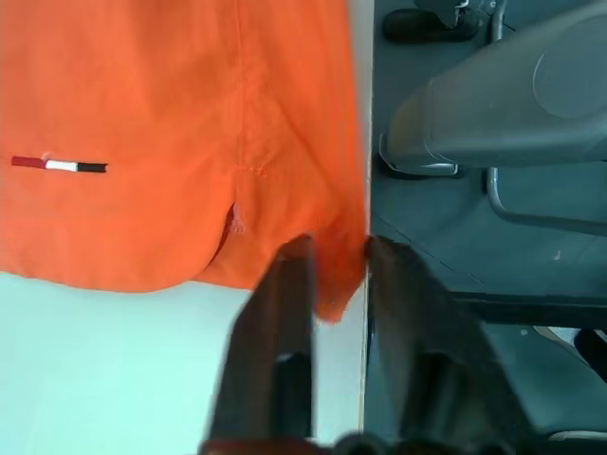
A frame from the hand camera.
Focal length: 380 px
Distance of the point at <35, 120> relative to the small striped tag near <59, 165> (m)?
~0.021 meters

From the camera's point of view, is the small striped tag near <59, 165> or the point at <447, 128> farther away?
Looks like the point at <447, 128>.

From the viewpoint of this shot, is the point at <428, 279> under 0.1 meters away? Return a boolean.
True

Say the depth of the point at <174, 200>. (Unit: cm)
It's roughly 13.8 centimeters from the lens.

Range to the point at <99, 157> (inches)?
5.9 inches from the camera.

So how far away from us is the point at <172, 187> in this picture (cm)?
I'd say 13.8 centimeters.

